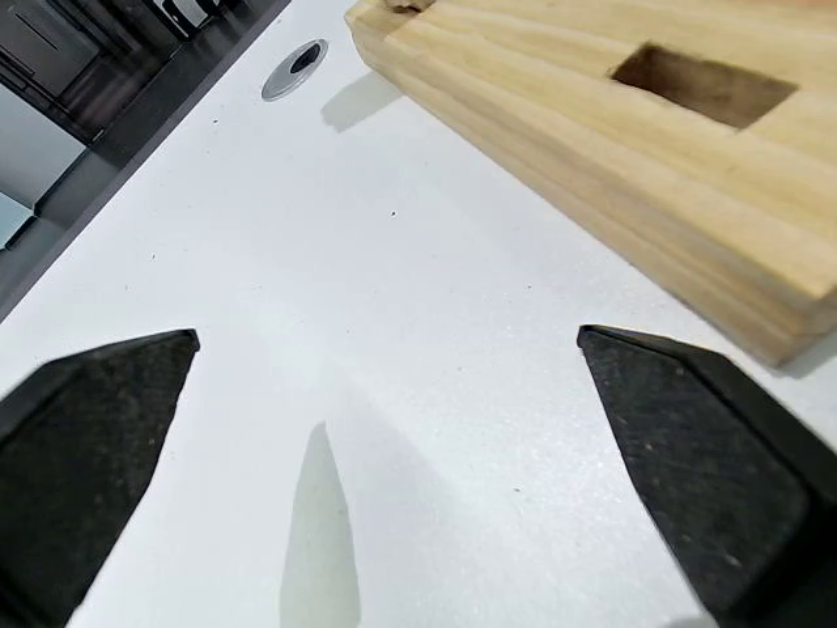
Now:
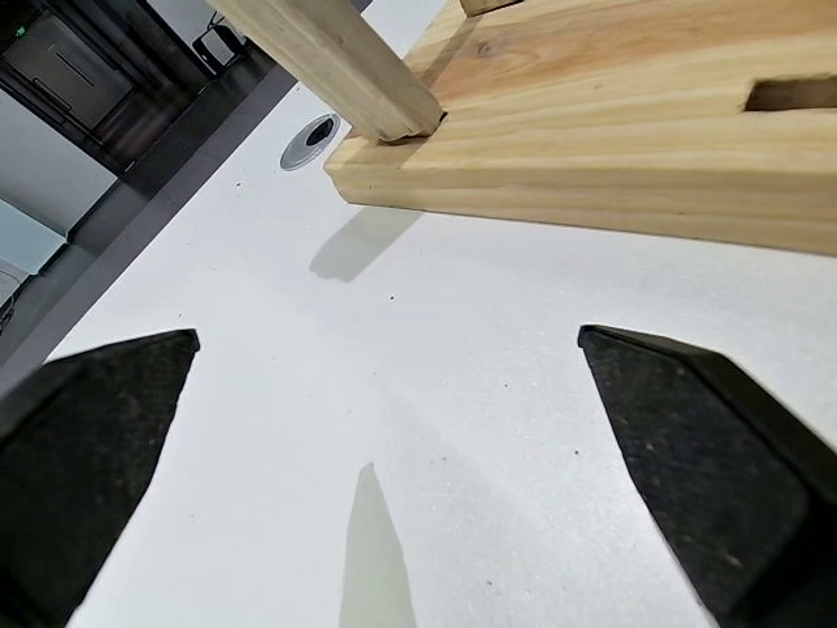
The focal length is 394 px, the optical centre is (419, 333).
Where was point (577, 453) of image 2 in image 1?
hidden
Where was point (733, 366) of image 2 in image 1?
on the gripper
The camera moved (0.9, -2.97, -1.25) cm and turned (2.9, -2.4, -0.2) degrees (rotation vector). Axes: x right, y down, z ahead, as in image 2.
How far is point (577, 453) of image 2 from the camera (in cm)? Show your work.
Same point in image 1: hidden, so can't triangulate
Depth ≈ 10.8 cm
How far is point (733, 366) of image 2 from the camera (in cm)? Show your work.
Same point in image 1: it moves with the camera, so can't triangulate
Depth ≈ 6.1 cm
